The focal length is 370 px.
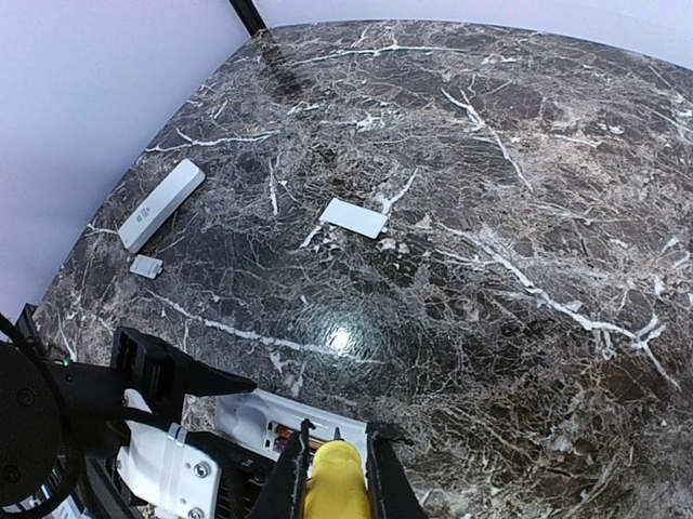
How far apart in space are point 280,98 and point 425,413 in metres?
0.43

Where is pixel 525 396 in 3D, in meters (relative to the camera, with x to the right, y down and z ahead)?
(0.124, 0.089, 0.210)

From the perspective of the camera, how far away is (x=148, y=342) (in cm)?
19.0

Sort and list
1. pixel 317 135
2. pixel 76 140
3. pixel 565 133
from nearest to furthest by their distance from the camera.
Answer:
pixel 565 133
pixel 317 135
pixel 76 140

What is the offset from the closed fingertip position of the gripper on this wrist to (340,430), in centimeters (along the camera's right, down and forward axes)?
(0.2, 5.5, 12.3)

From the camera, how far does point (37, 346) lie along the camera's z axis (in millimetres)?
431

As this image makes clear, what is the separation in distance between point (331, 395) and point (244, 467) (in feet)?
0.41

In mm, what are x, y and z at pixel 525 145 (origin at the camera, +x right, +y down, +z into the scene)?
(175, -106, 301)

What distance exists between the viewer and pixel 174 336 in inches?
13.25

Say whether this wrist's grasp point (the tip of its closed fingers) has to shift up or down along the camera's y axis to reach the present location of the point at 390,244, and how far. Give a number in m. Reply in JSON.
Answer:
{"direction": "up", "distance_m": 0.065}

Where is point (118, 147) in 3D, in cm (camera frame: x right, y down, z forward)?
(-37.5, -19.5, 54.4)

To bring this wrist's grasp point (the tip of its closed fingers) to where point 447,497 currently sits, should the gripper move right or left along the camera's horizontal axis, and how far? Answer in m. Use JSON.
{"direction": "right", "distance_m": 0.071}

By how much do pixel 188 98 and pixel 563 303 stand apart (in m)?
0.65

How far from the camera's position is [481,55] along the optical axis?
0.38 metres

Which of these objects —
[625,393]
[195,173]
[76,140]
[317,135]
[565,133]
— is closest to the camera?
[625,393]

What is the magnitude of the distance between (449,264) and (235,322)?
7.47 inches

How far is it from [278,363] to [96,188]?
0.48 m

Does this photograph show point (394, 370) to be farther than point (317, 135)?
No

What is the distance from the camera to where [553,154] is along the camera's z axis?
0.29 m

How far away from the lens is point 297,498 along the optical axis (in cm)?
6.2

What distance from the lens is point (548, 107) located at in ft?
1.02

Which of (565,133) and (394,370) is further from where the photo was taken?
(565,133)

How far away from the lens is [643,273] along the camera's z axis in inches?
8.33

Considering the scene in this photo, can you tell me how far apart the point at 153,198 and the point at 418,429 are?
0.41 meters

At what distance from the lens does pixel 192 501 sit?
13.2cm

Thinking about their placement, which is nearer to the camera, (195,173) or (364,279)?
(364,279)

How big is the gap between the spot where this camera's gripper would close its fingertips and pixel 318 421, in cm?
14.1
